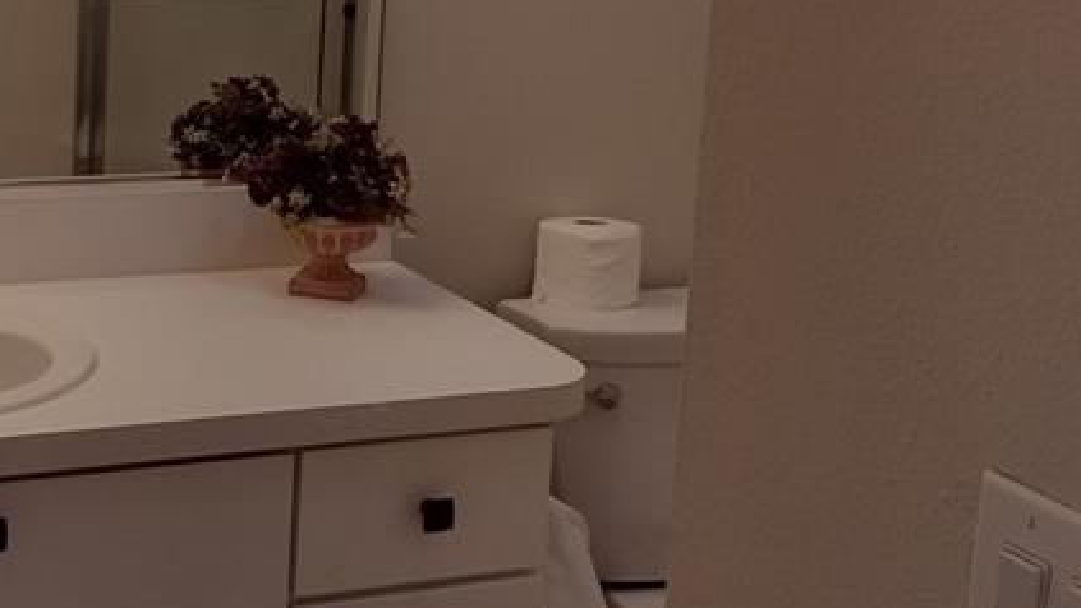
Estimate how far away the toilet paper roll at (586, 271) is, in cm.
298.1
